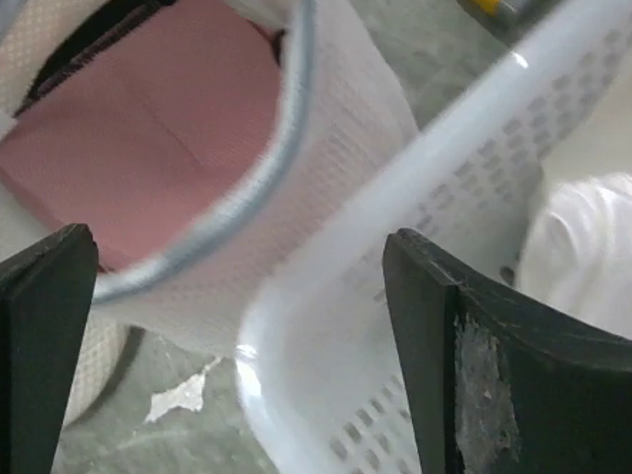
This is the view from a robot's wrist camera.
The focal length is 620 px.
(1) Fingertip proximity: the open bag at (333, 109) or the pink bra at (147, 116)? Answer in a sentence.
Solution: From the fingertips, the nearer of the open bag at (333, 109) and the pink bra at (147, 116) is the open bag.
